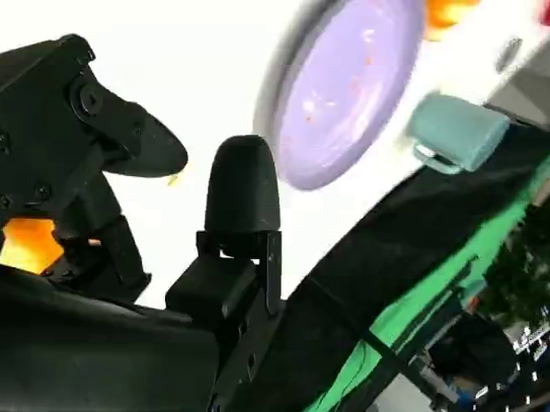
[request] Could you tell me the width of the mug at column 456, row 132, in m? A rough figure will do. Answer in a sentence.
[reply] A gripper closing on the mug at column 456, row 132 needs an opening of about 0.12 meters.
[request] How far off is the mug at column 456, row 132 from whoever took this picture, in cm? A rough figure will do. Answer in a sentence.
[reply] In camera coordinates, the mug at column 456, row 132 has a depth of 50 centimeters.
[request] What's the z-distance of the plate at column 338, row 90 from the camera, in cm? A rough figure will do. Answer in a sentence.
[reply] The range from the camera to the plate at column 338, row 90 is 38 centimeters.
